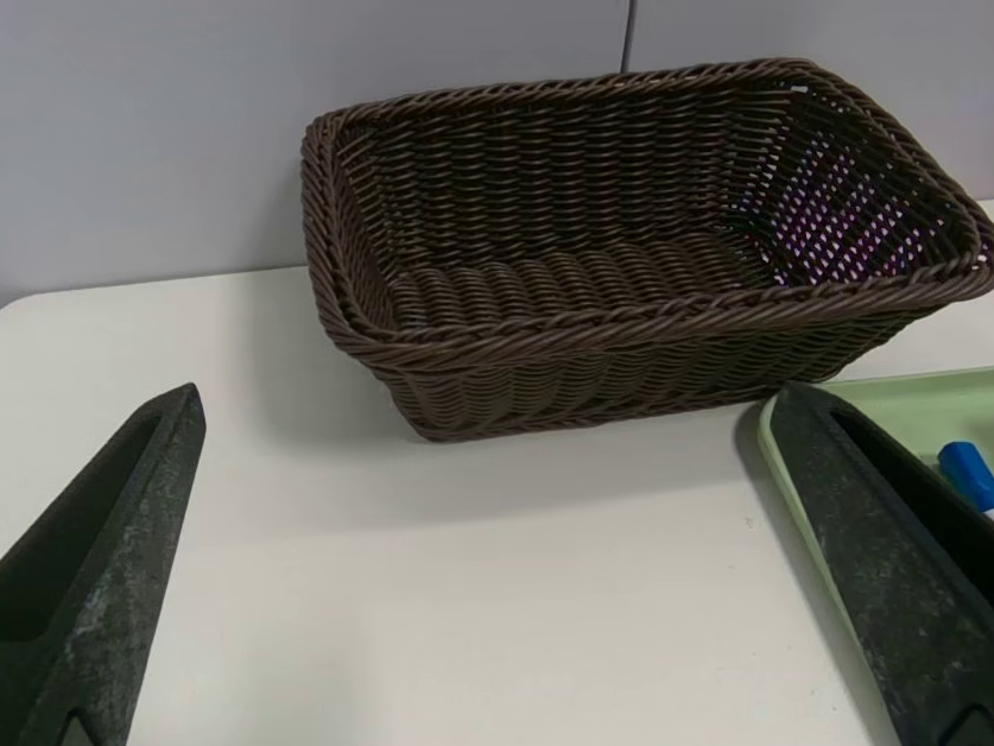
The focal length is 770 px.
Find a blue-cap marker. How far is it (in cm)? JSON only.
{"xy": [962, 465], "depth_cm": 34.8}
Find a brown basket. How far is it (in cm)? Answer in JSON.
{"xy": [624, 245], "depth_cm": 47.7}
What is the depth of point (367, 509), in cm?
37.0
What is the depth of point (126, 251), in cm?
47.9
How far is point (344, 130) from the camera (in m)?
0.411
